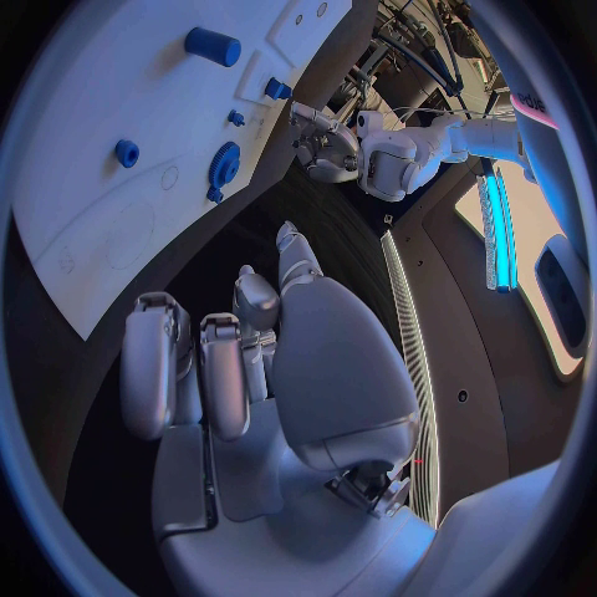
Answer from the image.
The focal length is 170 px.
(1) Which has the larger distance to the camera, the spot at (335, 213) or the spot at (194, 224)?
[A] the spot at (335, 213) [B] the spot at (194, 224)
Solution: [A]
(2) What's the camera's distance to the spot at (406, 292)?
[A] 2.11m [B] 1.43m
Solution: [A]
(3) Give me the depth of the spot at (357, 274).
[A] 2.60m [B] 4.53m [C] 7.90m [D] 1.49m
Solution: [D]
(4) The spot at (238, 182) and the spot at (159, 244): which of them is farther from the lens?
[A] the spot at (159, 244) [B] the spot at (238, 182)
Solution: [B]
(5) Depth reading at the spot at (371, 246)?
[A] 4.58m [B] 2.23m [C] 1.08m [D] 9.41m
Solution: [B]
